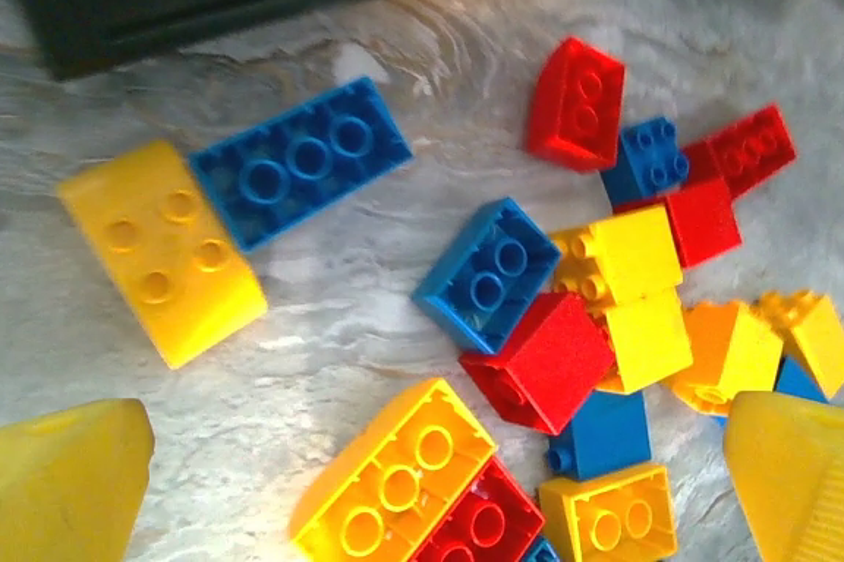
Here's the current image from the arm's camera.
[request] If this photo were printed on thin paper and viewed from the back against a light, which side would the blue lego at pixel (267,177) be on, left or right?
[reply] right
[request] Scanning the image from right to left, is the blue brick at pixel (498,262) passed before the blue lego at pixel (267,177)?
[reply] yes
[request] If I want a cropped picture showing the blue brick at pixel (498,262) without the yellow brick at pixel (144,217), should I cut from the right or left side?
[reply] left
